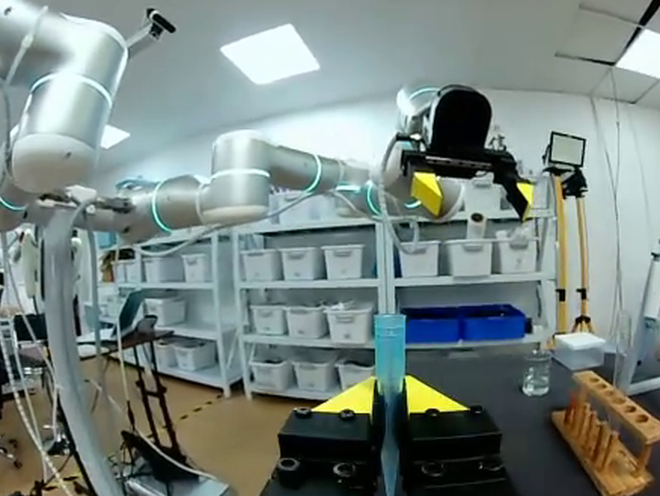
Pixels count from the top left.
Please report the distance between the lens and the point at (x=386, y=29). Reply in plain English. 1.82 metres, roughly.
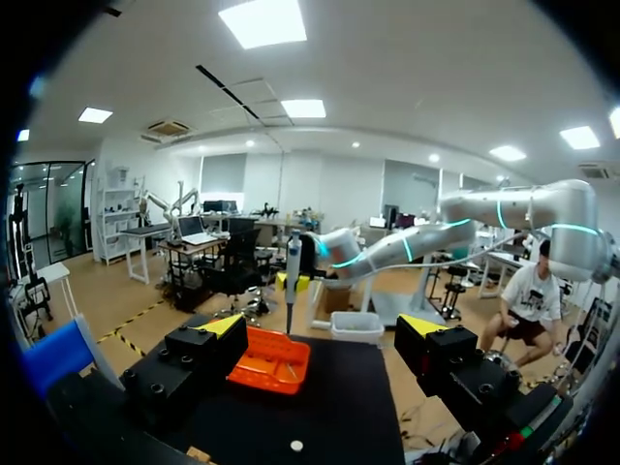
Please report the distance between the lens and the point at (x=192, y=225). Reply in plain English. 2.01 metres, roughly.
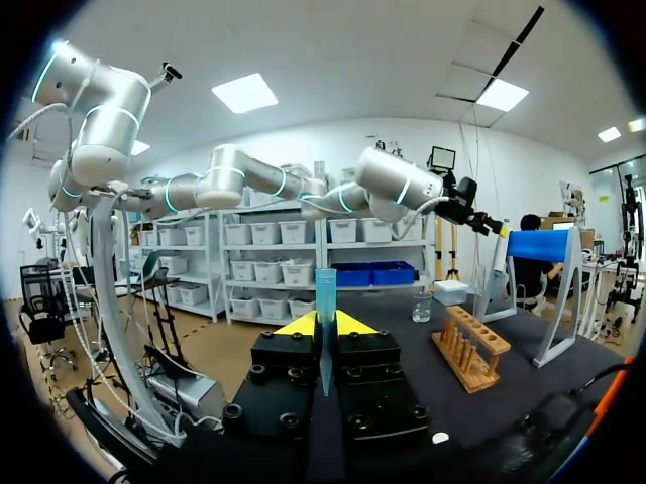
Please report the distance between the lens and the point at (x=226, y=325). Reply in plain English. 2.19 metres, roughly.
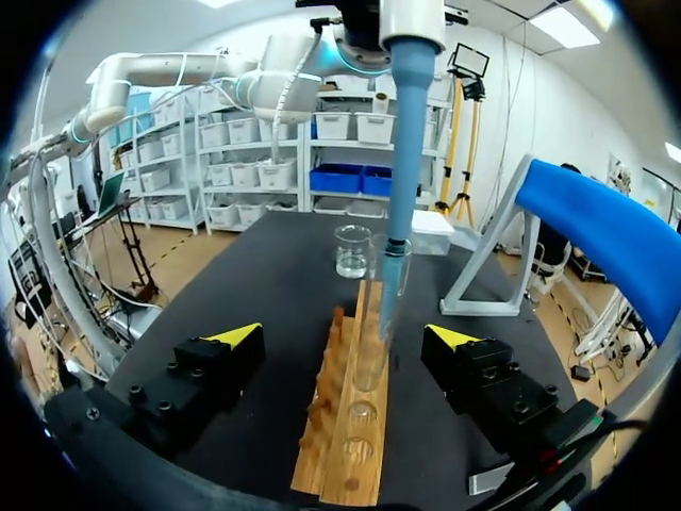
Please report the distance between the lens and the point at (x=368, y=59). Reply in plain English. 0.25 metres, roughly.
